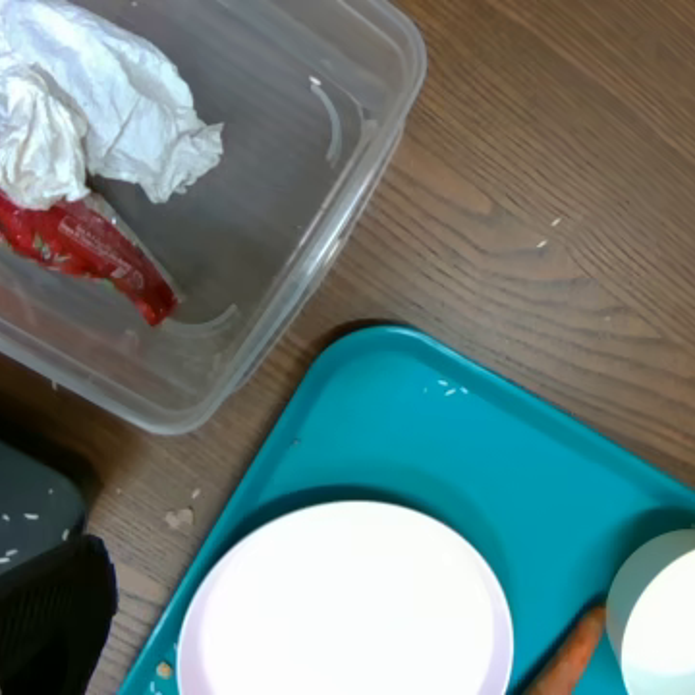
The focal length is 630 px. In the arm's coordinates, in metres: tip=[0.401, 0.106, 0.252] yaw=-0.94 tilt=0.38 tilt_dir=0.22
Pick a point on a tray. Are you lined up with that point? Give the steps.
Tray: at (406, 431)
Spot straight below the gripper: (339, 359)
Gap right in the image: about 0.037 m
Gap up in the image: about -0.042 m
Image right, in the arm's axes = (cos(yaw), sin(yaw)) = (cos(-0.94), sin(-0.94)) = (0.590, -0.808)
Image up, in the arm's axes = (-sin(yaw), cos(yaw)) = (0.808, 0.590)
Move = gap right * image right + gap up * image up = 0.037 * (0.590, -0.808) + (-0.042) * (0.808, 0.590) = (-0.012, -0.055) m
Target = tip + move = (0.401, 0.106) + (-0.012, -0.055) = (0.389, 0.051) m
Distance to move = sqrt((-0.012)^2 + (-0.055)^2) = 0.056 m
Lined up (within 0.02 m)? 0.056 >= 0.02, so no
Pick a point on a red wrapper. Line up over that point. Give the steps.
Red wrapper: at (68, 238)
Spot straight below the gripper: (339, 359)
Gap right in the image: about -0.127 m
Gap up in the image: about 0.060 m
Image right, in the arm's axes = (cos(yaw), sin(yaw)) = (cos(-0.94), sin(-0.94)) = (0.590, -0.808)
Image up, in the arm's axes = (-sin(yaw), cos(yaw)) = (0.808, 0.590)
Move = gap right * image right + gap up * image up = -0.127 * (0.590, -0.808) + 0.060 * (0.808, 0.590) = (-0.026, 0.138) m
Target = tip + move = (0.401, 0.106) + (-0.026, 0.138) = (0.375, 0.244) m
Distance to move = sqrt((-0.026)^2 + 0.138^2) = 0.140 m
Lined up already (within 0.02 m)? 0.140 >= 0.02, so no
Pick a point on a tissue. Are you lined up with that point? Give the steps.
Tissue: at (76, 93)
Spot straight below the gripper: (339, 359)
Gap right in the image: about -0.118 m
Gap up in the image: about 0.123 m
Image right, in the arm's axes = (cos(yaw), sin(yaw)) = (cos(-0.94), sin(-0.94)) = (0.590, -0.808)
Image up, in the arm's axes = (-sin(yaw), cos(yaw)) = (0.808, 0.590)
Move = gap right * image right + gap up * image up = -0.118 * (0.590, -0.808) + 0.123 * (0.808, 0.590) = (0.030, 0.168) m
Target = tip + move = (0.401, 0.106) + (0.030, 0.168) = (0.431, 0.274) m
Distance to move = sqrt(0.030^2 + 0.168^2) = 0.171 m
Lined up (within 0.02 m)? 0.171 >= 0.02, so no
